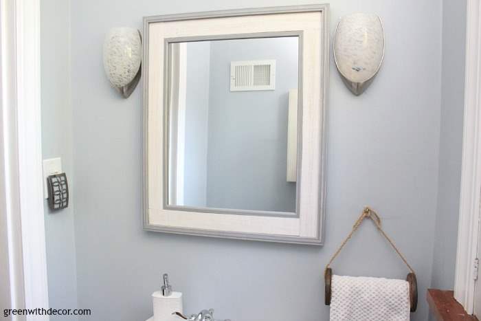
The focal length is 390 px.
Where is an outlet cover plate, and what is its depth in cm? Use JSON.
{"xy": [49, 171], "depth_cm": 119.8}
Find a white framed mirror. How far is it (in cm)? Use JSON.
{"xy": [237, 122], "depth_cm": 116.9}
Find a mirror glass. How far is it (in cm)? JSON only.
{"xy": [233, 125], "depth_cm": 117.2}
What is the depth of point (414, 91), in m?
1.075
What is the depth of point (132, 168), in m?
1.248
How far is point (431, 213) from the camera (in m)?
1.081
